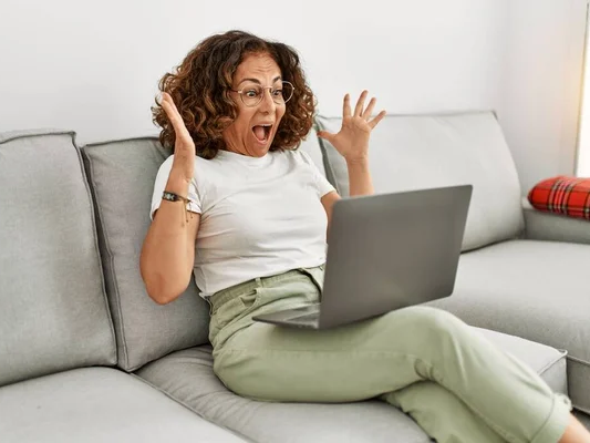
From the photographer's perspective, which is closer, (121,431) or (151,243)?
(121,431)

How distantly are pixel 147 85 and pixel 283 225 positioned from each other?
0.65 meters

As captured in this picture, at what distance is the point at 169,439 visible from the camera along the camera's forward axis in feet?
3.96

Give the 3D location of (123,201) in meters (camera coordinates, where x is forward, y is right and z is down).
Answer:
(1.60, -0.38, -0.05)

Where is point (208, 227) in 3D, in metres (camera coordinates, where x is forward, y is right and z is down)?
(1.55, -0.19, 0.01)

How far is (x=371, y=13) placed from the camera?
2.57 meters

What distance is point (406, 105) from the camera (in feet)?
9.07

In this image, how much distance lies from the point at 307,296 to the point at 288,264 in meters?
0.08

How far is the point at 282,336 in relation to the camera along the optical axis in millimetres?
1386

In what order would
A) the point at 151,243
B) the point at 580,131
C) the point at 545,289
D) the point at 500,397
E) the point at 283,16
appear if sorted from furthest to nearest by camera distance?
1. the point at 580,131
2. the point at 283,16
3. the point at 545,289
4. the point at 151,243
5. the point at 500,397

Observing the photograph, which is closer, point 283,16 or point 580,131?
point 283,16

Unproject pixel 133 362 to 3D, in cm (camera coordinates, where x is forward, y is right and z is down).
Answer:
(156, -35, 31)

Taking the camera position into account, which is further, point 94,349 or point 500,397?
point 94,349

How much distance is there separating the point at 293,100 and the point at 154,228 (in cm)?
54

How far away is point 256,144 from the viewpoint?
65.8 inches

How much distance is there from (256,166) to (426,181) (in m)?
0.80

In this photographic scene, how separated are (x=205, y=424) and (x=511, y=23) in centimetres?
248

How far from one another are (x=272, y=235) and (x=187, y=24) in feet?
2.58

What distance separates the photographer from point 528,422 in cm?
120

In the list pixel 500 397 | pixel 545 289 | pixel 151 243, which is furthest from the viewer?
pixel 545 289

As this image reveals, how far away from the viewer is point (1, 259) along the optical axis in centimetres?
141

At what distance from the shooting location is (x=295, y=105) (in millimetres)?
1787

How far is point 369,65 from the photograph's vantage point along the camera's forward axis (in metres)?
2.59
